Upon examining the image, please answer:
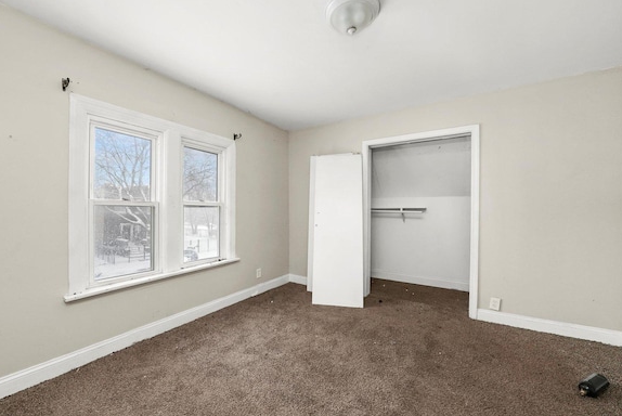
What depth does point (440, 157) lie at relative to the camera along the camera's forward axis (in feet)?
12.4

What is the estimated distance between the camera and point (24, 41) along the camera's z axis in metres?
1.59

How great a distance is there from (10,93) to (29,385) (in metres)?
1.82

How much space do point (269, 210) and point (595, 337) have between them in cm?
347

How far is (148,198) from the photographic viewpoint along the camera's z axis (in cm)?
235

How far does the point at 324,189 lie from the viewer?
11.4 ft

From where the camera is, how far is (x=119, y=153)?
2146 mm

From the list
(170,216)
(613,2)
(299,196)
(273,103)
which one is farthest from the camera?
(299,196)

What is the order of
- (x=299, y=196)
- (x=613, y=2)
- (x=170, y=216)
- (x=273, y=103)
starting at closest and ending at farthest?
(x=613, y=2) → (x=170, y=216) → (x=273, y=103) → (x=299, y=196)

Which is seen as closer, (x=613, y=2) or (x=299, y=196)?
(x=613, y=2)

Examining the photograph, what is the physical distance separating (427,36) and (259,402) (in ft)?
8.65

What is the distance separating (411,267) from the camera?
4.23m

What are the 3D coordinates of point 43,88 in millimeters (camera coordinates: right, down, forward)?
(-1774, -792, 1670)

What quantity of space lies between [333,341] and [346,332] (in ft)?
0.76

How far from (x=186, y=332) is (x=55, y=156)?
1734 millimetres

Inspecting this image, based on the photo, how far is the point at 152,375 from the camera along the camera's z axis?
1728 mm

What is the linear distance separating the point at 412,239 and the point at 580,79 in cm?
253

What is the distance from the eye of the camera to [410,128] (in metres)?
3.20

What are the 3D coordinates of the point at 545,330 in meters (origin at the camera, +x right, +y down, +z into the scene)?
(2.16, 1.14, 2.53)

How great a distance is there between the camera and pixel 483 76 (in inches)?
97.8

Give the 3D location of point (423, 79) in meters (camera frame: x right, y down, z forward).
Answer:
(1.03, -1.20, 2.53)

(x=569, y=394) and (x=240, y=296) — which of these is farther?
(x=240, y=296)
